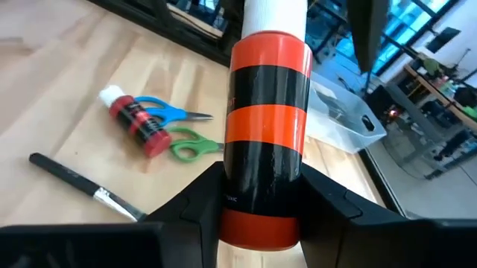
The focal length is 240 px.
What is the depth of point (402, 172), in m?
2.773
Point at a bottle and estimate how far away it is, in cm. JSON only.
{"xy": [136, 121], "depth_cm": 27.3}
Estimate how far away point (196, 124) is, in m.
0.364
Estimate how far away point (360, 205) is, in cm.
6.5
